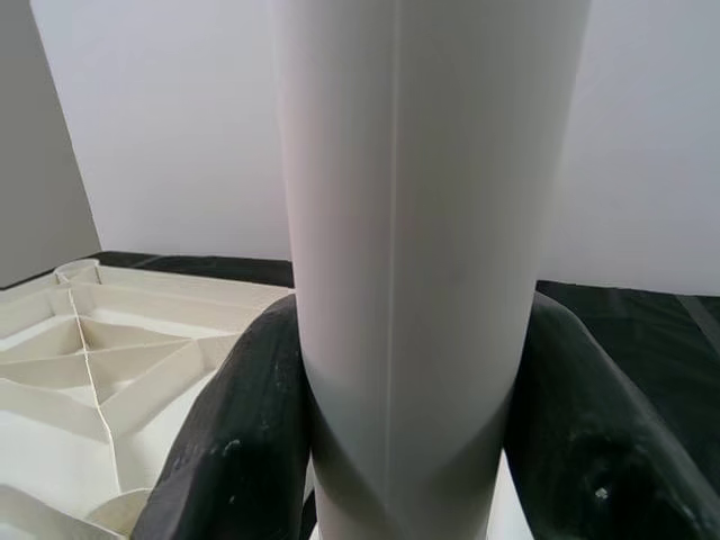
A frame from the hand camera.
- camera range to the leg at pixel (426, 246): 5.3 cm
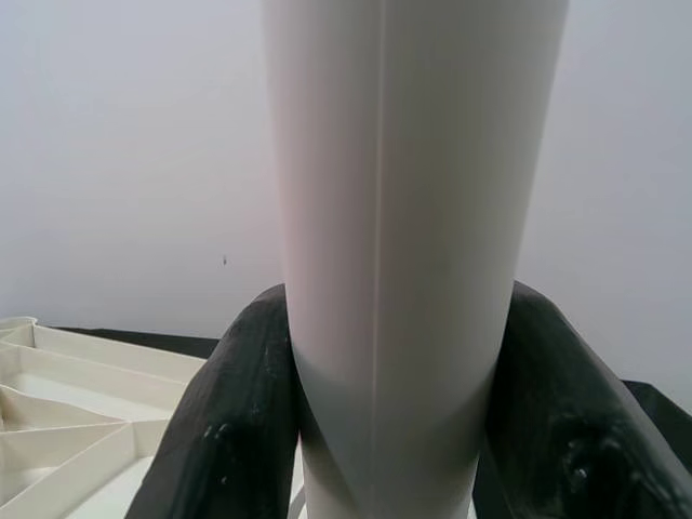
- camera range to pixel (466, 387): 6.3 cm
